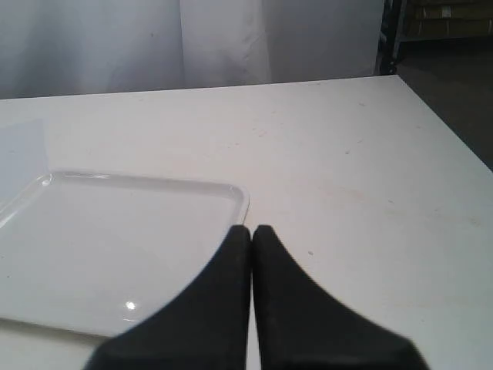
TCP to the tray near (238, 193) along tool axis: 29 centimeters
